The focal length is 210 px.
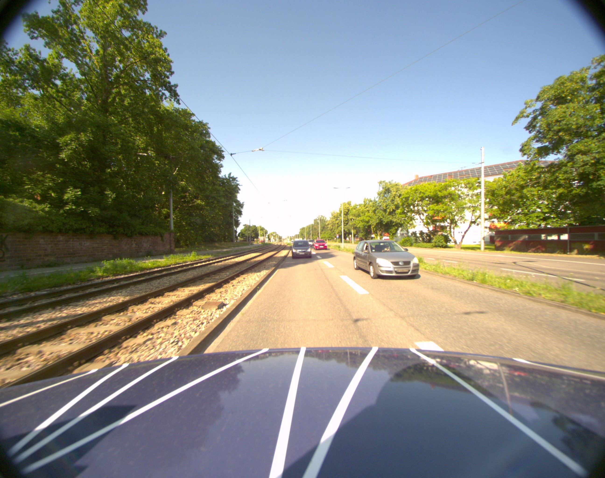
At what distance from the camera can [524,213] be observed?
2989 centimetres

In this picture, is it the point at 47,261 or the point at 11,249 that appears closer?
the point at 11,249

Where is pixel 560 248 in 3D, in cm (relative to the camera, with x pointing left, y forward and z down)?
(-2086, 1725, 56)

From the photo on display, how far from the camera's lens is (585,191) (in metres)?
13.1

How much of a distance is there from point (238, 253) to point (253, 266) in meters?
14.9

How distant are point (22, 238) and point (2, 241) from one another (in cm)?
77

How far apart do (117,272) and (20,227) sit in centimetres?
535

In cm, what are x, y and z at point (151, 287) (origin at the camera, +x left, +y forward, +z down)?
(536, 749, 163)

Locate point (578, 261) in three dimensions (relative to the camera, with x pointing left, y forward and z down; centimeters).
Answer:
(-1585, 1227, 117)

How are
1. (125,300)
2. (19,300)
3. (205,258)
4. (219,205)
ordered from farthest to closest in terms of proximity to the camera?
(219,205)
(205,258)
(19,300)
(125,300)

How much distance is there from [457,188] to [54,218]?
111ft

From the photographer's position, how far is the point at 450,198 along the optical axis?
24170 mm

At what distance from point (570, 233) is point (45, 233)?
3532 centimetres

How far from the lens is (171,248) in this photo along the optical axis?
2262 centimetres

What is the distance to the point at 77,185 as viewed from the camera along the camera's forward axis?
43.3 feet

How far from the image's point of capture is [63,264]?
12566 millimetres

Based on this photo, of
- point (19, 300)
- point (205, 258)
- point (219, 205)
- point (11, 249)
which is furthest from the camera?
point (219, 205)

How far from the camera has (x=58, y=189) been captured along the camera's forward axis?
12.7m

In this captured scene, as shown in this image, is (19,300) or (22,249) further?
(22,249)

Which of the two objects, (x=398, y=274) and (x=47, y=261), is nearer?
(x=398, y=274)

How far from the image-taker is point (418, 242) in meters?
35.0

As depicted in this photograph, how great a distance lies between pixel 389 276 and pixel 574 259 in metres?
14.0

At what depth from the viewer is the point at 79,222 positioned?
13.4m
